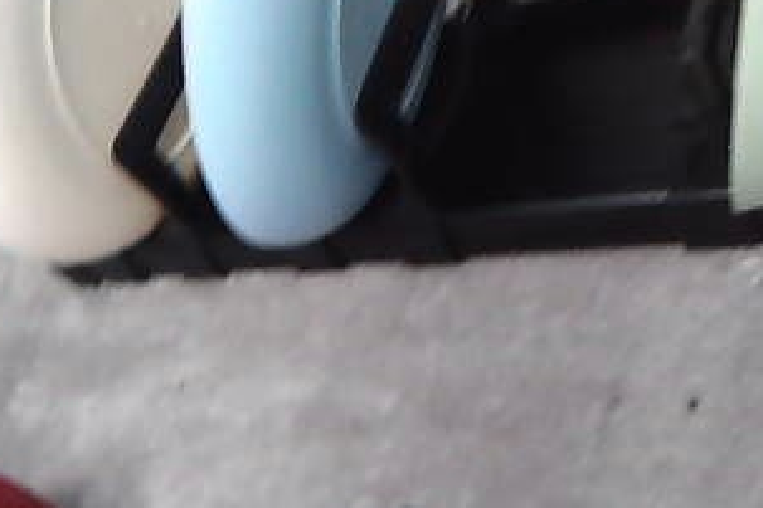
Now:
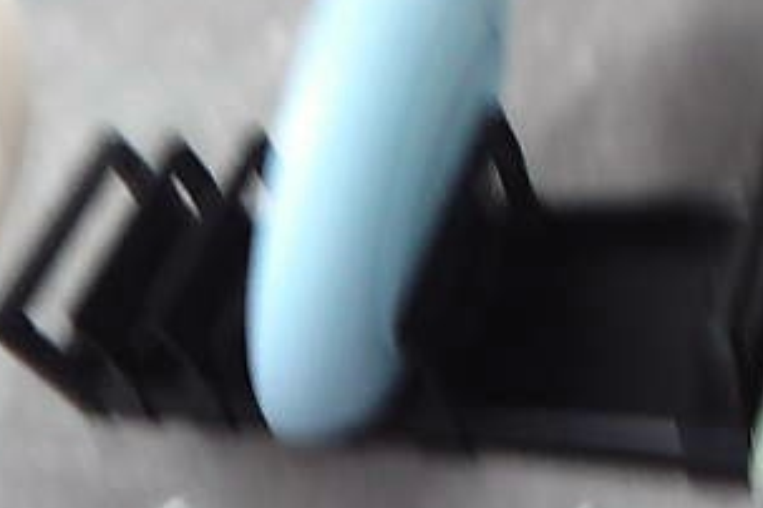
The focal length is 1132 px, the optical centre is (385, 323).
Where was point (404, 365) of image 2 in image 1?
[377, 168]
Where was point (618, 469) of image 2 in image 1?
[610, 249]
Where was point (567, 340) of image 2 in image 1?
[553, 133]
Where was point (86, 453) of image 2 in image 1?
[78, 319]
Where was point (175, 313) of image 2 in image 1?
[143, 145]
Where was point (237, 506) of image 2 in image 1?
[227, 345]
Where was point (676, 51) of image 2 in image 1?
out of view
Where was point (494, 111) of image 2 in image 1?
out of view
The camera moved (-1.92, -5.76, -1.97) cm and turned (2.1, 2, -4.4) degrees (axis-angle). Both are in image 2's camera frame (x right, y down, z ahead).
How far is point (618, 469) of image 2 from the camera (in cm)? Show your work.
Same point in image 1: (610, 249)
Lens distortion: small
Corrected for the turn = (610, 249) rotated by (-2.1, -2, 4.4) degrees = (572, 307)
Parallax in y = 307 - 469 = -162 px
Pixels from centre = 307 - 323 = -16 px
Depth = (focal length * move down - pixels from centre * move ahead) / parallax = (1132 * (-5.76) - (-16) * (-1.97)) / (-162) = (-6520.32 - 31.52) / (-162) = -6551.84 / (-162) = 40.4 cm
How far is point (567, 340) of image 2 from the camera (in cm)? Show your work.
Same point in image 1: (553, 133)
Lens distortion: small
Corrected for the turn = (553, 133) rotated by (-2.1, -2, 4.4) degrees = (524, 188)
Parallax in y = 188 - 340 = -152 px
Pixels from centre = 188 - 323 = -135 px
Depth = (focal length * move down - pixels from centre * move ahead) / parallax = (1132 * (-5.76) - (-135) * (-1.97)) / (-152) = (-6520.32 - 265.95) / (-152) = -6786.27 / (-152) = 44.6 cm
